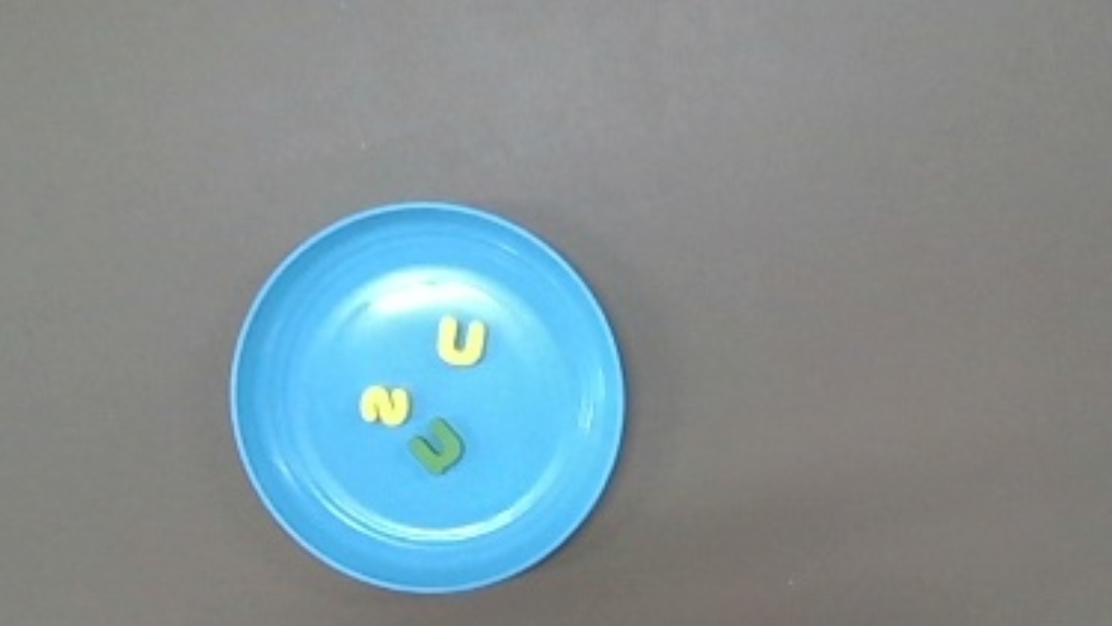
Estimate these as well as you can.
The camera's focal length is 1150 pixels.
Q1. narrower than 4.9 inches, the blue plate?
(A) Yes
(B) No
A1. (B) No

Q2. What's the distance to the blue plate from the camera position?
(A) 40.0 inches
(B) 118.5 inches
(C) 23.3 inches
(D) 68.9 inches
A2. (C) 23.3 inches

